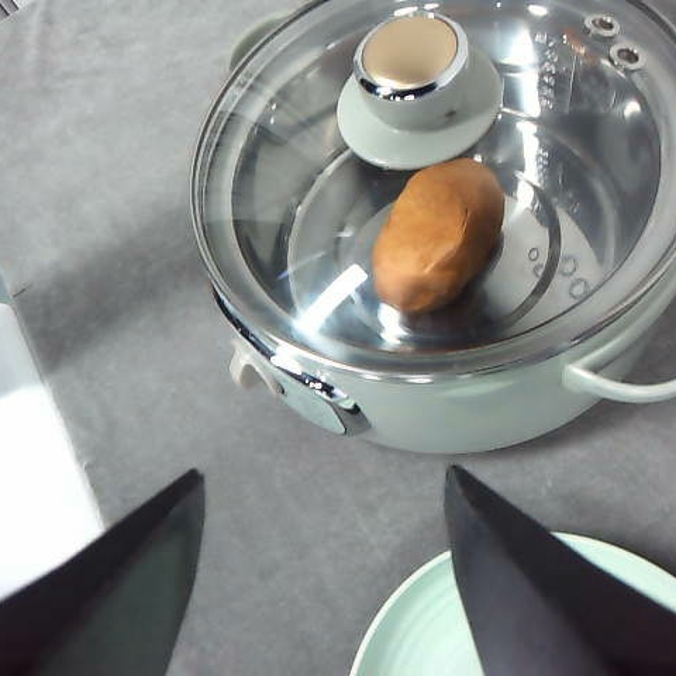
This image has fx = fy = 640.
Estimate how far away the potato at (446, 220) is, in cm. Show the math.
Actual span ~ 9.0 cm
Opposite edges: (401, 312), (476, 162)
Span in the image = sqrt((476 - 401)**2 + (312 - 162)**2) = 168 px
Depth = focal length * actual span / span in the image = 640 * 9.0 / 168 = 34.3 cm
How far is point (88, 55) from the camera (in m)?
0.606
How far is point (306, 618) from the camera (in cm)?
36.3
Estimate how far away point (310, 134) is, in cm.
39.6
